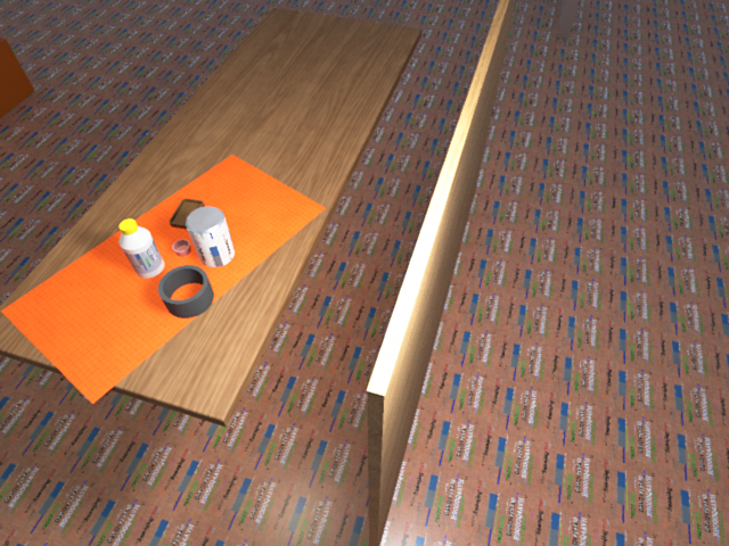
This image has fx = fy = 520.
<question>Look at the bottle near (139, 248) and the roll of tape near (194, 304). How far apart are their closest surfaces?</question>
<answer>53 millimetres</answer>
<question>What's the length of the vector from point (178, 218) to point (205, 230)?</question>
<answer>206 millimetres</answer>
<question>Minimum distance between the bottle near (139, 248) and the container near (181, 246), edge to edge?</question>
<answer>27 millimetres</answer>
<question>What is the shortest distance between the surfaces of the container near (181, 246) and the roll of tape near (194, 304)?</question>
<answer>66 millimetres</answer>
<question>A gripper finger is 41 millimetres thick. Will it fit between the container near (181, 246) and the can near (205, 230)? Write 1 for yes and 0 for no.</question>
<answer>0</answer>
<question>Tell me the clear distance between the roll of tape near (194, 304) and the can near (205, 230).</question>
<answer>34 millimetres</answer>
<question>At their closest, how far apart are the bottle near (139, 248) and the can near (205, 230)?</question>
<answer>72 millimetres</answer>
